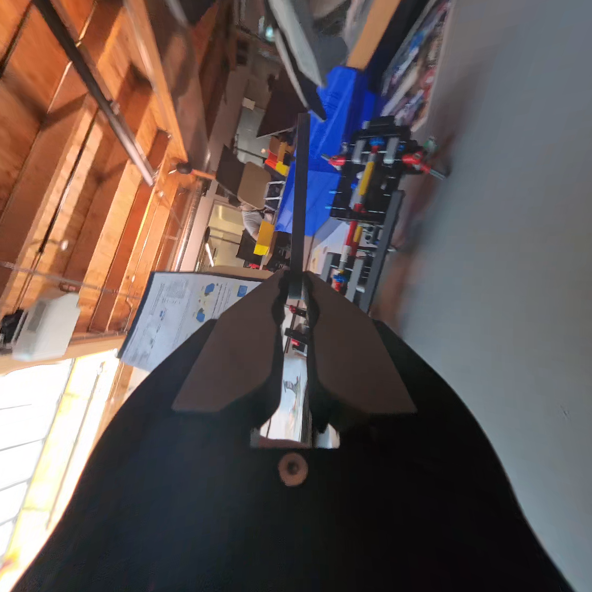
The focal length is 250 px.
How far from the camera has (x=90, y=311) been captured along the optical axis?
4742 millimetres

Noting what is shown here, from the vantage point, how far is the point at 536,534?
10.4 cm

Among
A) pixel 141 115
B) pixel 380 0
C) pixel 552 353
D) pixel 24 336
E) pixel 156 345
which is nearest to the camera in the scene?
pixel 552 353

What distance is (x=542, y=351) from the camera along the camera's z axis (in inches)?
4.67

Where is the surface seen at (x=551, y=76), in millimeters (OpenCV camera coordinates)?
(152, -130, 148)

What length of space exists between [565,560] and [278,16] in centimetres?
39.1

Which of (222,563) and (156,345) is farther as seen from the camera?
(156,345)

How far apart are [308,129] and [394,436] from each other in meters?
0.163

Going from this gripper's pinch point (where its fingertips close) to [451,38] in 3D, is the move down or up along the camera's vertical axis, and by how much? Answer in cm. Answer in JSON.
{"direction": "up", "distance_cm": 25.4}

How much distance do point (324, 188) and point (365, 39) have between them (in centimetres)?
22.1

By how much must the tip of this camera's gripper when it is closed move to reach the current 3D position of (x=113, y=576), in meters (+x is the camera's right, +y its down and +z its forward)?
(-0.027, 0.058, -0.114)

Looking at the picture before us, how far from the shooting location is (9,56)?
234.9cm

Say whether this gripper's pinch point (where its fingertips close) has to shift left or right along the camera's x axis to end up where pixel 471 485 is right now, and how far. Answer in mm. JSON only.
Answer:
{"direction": "right", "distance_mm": 36}

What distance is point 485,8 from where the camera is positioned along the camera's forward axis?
22.0 cm

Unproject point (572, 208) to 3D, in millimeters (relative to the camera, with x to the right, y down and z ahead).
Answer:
(135, -43, 122)

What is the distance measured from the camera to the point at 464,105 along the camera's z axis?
8.48 inches

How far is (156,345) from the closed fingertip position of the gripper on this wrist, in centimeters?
66.3

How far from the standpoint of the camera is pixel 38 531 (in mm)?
4676

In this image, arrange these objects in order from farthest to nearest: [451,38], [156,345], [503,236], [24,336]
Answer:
[24,336] → [156,345] → [451,38] → [503,236]

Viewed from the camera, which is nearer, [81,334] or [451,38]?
[451,38]

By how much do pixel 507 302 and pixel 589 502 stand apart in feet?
0.288

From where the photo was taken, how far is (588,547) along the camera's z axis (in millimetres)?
90

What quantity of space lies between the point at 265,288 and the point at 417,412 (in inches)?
2.94

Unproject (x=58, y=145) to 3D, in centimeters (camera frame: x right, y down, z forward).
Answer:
(-277.8, -175.6, 290.1)

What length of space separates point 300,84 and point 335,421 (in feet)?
0.985

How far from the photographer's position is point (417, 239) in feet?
0.764

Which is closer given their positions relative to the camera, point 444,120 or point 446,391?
point 446,391
